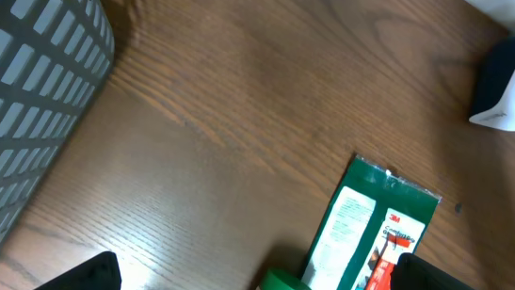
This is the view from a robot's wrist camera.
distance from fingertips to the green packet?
0.361 m
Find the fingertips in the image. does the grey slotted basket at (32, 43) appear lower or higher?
Higher
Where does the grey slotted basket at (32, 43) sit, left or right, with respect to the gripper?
Left
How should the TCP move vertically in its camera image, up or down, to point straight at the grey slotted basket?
Up
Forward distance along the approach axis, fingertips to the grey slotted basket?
0.130 m
